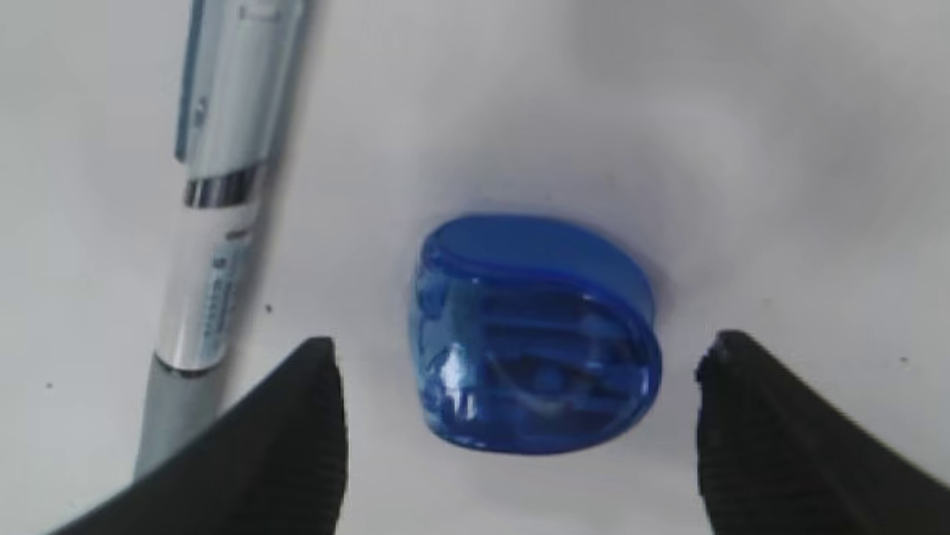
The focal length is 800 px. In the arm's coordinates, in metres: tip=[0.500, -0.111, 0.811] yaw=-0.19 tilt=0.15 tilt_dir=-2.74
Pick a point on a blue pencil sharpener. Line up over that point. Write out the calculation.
Blue pencil sharpener: at (538, 359)
Going straight down, the gripper lands at: (519, 346)
Gap right in the image ≈ 0.003 m
Gap up in the image ≈ -0.003 m
Image right, in the arm's axes = (cos(yaw), sin(yaw)) = (cos(-0.19), sin(-0.19)) = (0.982, -0.189)
Image up, in the arm's axes = (-sin(yaw), cos(yaw)) = (0.189, 0.982)
Move = gap right × image right + gap up × image up = 0.003 × (0.982, -0.189) + (-0.003) × (0.189, 0.982) = (0.002, -0.004) m
Target = tip + move = (0.500, -0.111) + (0.002, -0.004) = (0.502, -0.115) m
Distance to move = √(0.002² + (-0.004)²) = 0.004 m
Lined up to begin with (within 0.02 m)? 0.004 < 0.02, so yes
